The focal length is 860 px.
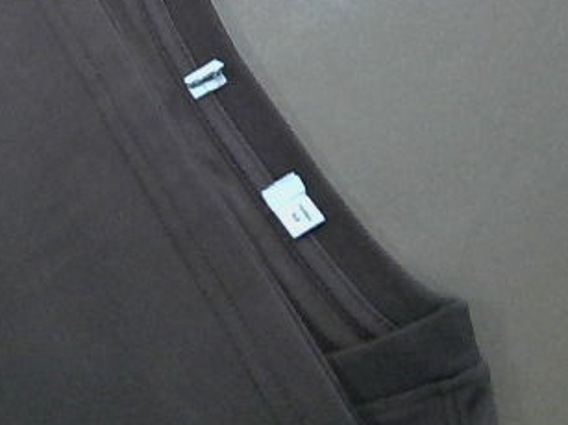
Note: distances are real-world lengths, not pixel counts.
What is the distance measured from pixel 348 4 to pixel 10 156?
0.129 m

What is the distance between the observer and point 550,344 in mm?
260

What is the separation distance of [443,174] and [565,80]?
0.049m

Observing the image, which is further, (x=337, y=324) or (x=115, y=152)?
(x=115, y=152)

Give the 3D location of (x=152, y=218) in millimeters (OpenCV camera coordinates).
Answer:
(-44, 2, 282)

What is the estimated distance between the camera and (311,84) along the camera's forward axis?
0.287 m

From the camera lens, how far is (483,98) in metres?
0.278

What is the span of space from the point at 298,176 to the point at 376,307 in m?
0.048

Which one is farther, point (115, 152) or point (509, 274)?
point (115, 152)

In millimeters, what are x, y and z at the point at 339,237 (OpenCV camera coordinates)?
(17, 8, 273)

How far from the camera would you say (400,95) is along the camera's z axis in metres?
0.282

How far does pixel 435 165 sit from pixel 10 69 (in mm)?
154

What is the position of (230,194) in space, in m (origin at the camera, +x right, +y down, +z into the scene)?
(-0.018, -0.006, 0.281)

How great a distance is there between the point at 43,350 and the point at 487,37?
0.177m

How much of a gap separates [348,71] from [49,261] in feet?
0.391

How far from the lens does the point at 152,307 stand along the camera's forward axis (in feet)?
0.905

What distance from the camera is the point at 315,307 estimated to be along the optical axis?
27.1 centimetres

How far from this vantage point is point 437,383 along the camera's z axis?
25.9 cm

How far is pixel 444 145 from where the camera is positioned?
27.6cm

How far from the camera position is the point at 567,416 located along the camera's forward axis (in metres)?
0.255

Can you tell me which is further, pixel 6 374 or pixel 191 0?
pixel 191 0
